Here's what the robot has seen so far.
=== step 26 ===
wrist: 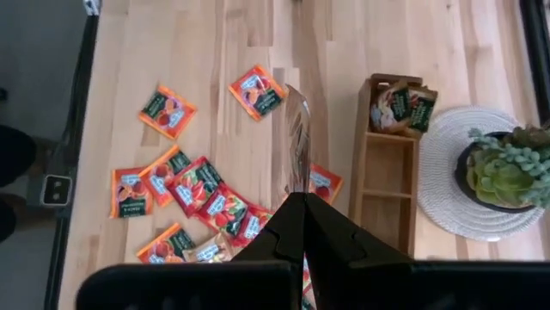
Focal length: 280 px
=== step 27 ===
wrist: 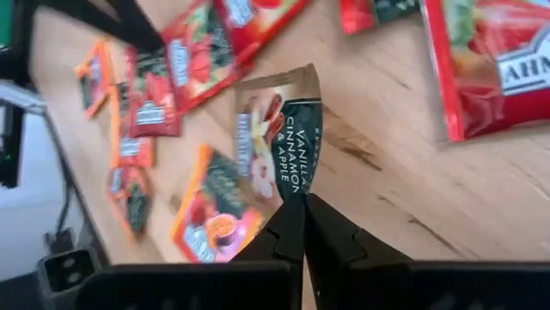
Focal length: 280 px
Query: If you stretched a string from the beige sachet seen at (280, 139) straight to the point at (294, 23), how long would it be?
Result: 5.5 centimetres.
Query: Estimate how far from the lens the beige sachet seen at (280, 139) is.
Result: 13.3 centimetres.
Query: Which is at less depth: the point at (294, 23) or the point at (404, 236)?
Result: The point at (404, 236).
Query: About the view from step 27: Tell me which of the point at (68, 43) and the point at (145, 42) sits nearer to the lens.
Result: The point at (145, 42).
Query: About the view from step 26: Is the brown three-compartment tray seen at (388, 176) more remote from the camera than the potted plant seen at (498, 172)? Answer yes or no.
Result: Yes.
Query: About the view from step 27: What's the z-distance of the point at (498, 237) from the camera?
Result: 8.7 centimetres.
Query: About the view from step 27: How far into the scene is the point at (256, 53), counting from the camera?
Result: 14.7 centimetres.
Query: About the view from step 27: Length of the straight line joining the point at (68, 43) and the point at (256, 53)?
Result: 34.7 centimetres.
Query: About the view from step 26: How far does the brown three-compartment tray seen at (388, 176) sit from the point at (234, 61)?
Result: 30.4 centimetres.
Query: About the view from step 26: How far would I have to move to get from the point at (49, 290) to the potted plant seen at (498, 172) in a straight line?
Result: 63.3 centimetres.
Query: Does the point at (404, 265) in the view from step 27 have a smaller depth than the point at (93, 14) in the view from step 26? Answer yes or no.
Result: Yes.
